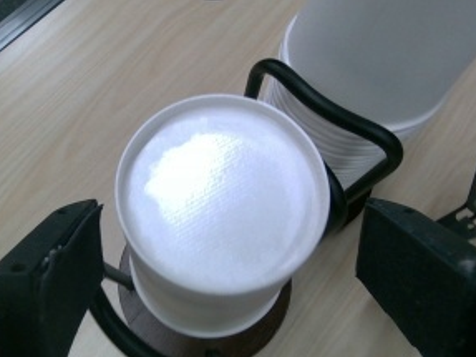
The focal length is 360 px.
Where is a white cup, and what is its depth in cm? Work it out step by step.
Location: (223, 188)
Opposite edges: (126, 236), (328, 188)
Apparent size = sqrt((328 - 126)**2 + (236 - 188)**2) = 208 px
True size ~ 5.5 cm
Distance from the camera = focal length * true size / apparent size = 360 * 5.5 / 208 = 9.5 cm
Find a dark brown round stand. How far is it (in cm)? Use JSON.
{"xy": [184, 347], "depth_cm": 20.7}
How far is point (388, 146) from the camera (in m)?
0.128
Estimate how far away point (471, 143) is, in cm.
26.9
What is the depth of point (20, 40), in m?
0.297
